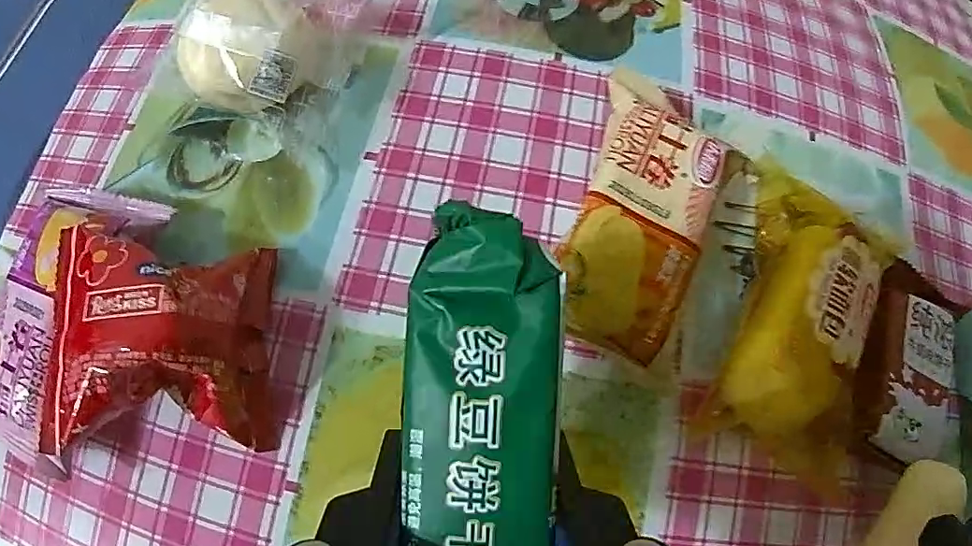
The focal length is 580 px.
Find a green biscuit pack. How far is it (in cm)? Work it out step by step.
Location: (483, 356)
Endpoints: (403, 430), (558, 437)
Size in the image = sqrt((558 - 403)**2 + (437 - 430)**2) = 155 px
Physical size ~ 2.4 cm
Distance = focal length * physical size / size in the image = 580 * 2.4 / 155 = 9.0 cm
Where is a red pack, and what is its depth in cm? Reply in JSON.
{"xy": [140, 326], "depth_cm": 14.0}
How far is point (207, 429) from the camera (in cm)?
17.8
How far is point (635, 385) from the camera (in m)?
0.187
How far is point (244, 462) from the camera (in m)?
0.175
